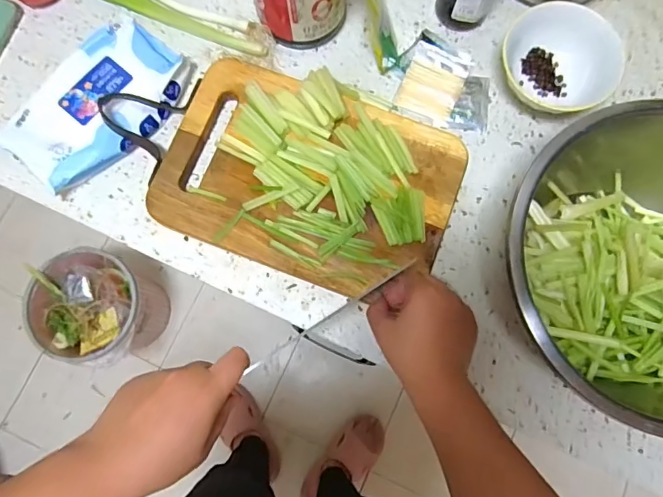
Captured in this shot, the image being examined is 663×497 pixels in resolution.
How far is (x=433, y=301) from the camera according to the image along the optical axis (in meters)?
0.391

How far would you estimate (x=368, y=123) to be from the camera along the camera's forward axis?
1.607ft

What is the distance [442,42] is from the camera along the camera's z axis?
537 millimetres

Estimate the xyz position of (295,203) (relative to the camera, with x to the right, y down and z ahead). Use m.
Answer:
(-0.037, -0.046, 0.480)

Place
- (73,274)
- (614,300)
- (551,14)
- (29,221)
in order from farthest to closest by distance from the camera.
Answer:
(29,221), (73,274), (551,14), (614,300)

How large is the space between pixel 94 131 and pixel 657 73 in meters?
0.636

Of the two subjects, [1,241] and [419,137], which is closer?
[419,137]

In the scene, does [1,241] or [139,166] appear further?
[1,241]

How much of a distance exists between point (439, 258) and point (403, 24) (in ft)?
0.920

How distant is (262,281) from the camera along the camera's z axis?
49.1cm

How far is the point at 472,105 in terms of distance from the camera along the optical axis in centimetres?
52.5

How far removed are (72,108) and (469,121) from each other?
0.431 metres

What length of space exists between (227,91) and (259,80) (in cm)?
4.0

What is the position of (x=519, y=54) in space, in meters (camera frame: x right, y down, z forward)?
(0.210, -0.217, 0.516)

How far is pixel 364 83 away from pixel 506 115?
165 mm

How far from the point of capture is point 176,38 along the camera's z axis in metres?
0.549

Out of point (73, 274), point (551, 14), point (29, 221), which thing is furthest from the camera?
point (29, 221)

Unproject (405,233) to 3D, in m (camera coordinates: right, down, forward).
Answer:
(0.076, -0.016, 0.471)

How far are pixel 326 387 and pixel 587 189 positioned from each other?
896 millimetres

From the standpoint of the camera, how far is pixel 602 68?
482mm

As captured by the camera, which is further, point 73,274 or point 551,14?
point 73,274

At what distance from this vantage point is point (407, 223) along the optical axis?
0.470 meters

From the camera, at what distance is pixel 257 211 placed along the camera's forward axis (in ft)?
1.573
